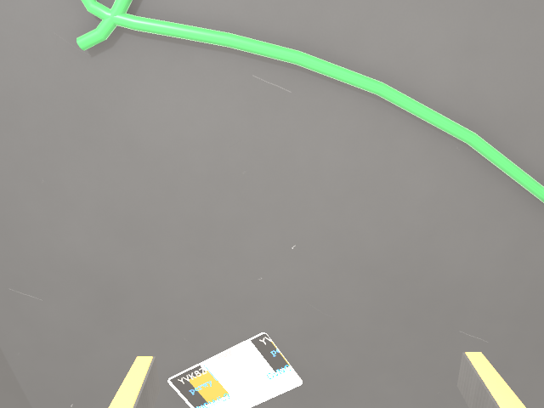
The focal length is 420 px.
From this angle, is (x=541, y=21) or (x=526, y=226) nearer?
(x=541, y=21)

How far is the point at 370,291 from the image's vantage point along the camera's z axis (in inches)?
10.87

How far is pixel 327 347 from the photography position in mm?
294

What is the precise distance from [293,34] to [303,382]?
0.778 ft

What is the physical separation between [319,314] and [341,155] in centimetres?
11.2

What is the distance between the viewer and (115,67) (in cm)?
22.8

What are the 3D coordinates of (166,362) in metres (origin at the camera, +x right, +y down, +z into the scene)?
(-0.077, 0.115, 0.303)

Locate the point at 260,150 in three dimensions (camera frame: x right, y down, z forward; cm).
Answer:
(-0.7, -3.1, 24.3)

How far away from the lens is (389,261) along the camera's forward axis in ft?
0.88

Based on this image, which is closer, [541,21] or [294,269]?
[541,21]

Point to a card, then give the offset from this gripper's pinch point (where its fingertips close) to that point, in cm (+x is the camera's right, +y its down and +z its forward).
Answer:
(237,376), offset (-3.7, 6.9, 16.3)

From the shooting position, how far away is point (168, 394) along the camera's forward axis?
31.5 centimetres

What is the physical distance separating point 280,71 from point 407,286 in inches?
6.23

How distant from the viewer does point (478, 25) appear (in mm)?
216

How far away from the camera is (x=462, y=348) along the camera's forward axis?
29.1 cm

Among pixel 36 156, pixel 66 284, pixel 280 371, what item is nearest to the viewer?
pixel 36 156

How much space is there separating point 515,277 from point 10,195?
323 mm

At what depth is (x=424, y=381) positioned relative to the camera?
11.93 inches
